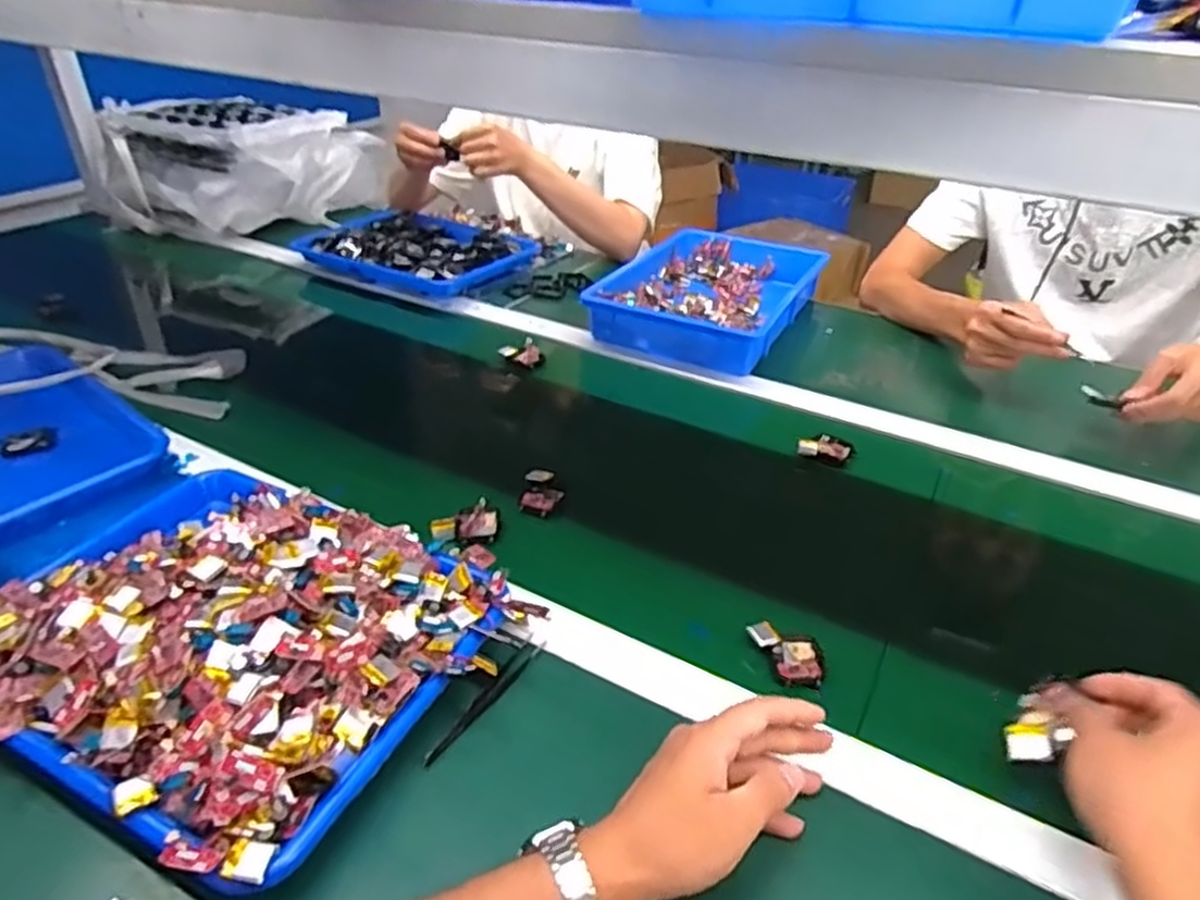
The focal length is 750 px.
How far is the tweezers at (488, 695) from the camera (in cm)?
51.8
